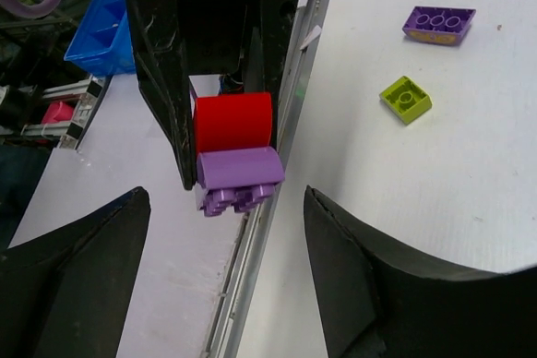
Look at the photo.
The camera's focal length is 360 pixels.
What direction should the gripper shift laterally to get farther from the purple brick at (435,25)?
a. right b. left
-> b
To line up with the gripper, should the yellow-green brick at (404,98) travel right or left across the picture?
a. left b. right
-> a
